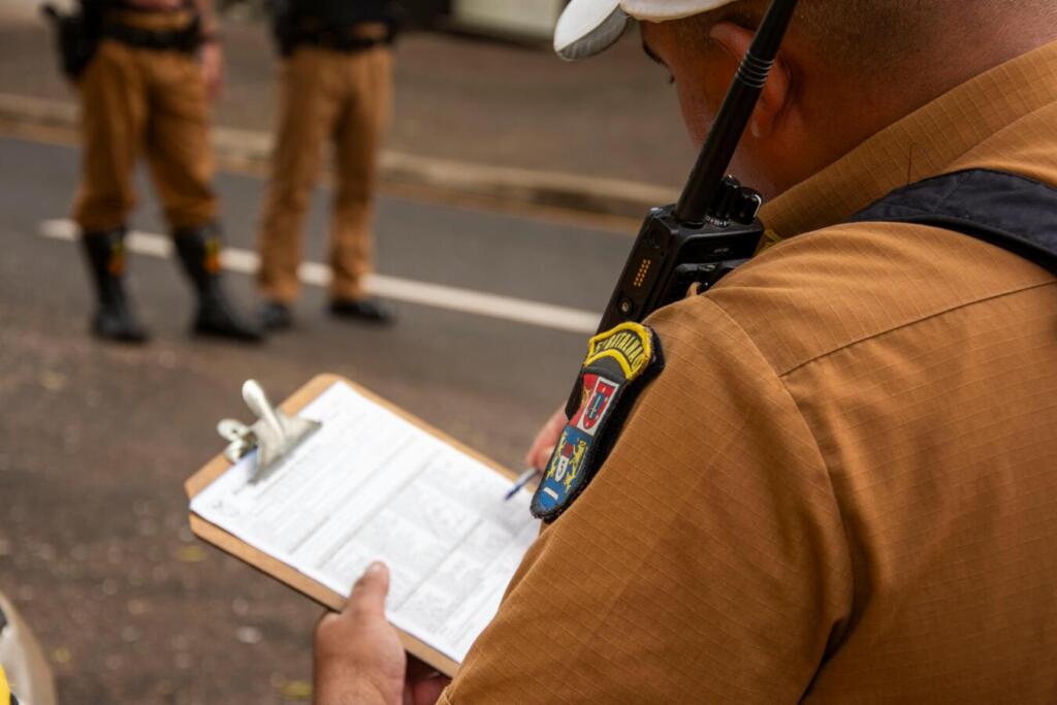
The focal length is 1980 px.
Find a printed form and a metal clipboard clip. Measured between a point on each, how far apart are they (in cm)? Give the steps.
Printed form: at (384, 516), depth ≈ 159.6 cm
Metal clipboard clip: at (263, 430), depth ≈ 157.8 cm
Difference in the image plane ≈ 11.7 cm
Depth difference = 159.6 - 157.8 = 1.8 cm
Distance = √(difference in the image plane² + depth difference²) = √(11.7² + 1.8²) = 11.8 cm
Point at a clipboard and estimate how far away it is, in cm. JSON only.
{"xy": [289, 571], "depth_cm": 153.5}
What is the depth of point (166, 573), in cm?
238.7
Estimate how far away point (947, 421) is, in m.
1.240
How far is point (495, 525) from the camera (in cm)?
160.9
